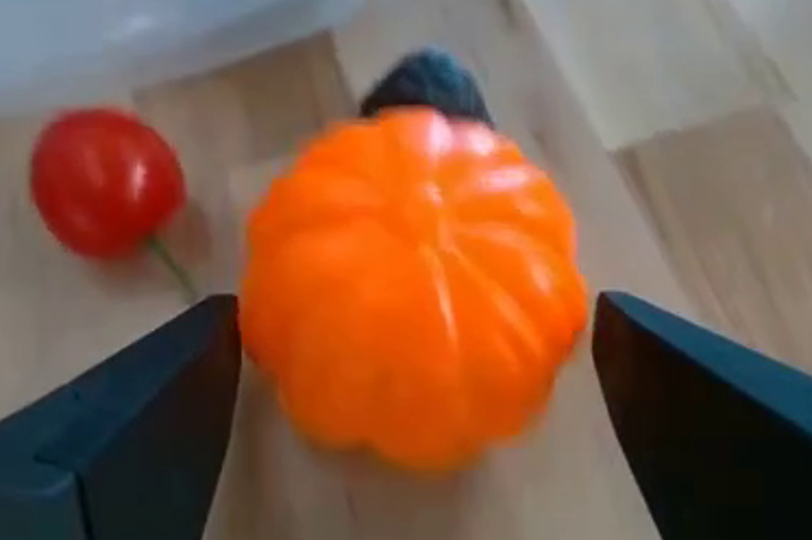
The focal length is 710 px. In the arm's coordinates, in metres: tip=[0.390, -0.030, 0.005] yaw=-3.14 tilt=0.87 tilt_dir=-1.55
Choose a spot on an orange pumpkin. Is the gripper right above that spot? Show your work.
Orange pumpkin: at (412, 288)
Where the gripper would land: (427, 321)
Gap right in the image ≈ -0.003 m
Gap up in the image ≈ -0.003 m
Image right, in the arm's axes = (cos(yaw), sin(yaw)) = (cos(-3.14), sin(-3.14)) = (-1.000, -0.002)
Image up, in the arm's axes = (-sin(yaw), cos(yaw)) = (0.002, -1.000)
Move = gap right × image right + gap up × image up = -0.003 × (-1.000, -0.002) + (-0.003) × (0.002, -1.000) = (0.003, 0.003) m
Target = tip + move = (0.390, -0.030) + (0.003, 0.003) = (0.393, -0.027) m
Length of the move = √(0.003² + 0.003²) = 0.004 m
Lined up (within 0.02 m)? 0.004 < 0.02, so yes
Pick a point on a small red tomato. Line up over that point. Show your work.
Small red tomato: at (109, 179)
Where the gripper would land: (427, 321)
Gap right in the image ≈ -0.053 m
Gap up in the image ≈ 0.023 m
Image right, in the arm's axes = (cos(yaw), sin(yaw)) = (cos(-3.14), sin(-3.14)) = (-1.000, -0.002)
Image up, in the arm's axes = (-sin(yaw), cos(yaw)) = (0.002, -1.000)
Move = gap right × image right + gap up × image up = -0.053 × (-1.000, -0.002) + 0.023 × (0.002, -1.000) = (0.053, -0.023) m
Target = tip + move = (0.390, -0.030) + (0.053, -0.023) = (0.443, -0.053) m
Length of the move = √(0.053² + (-0.023)²) = 0.058 m
Lined up before moving (within 0.02 m)? 0.058 ≥ 0.02, so no
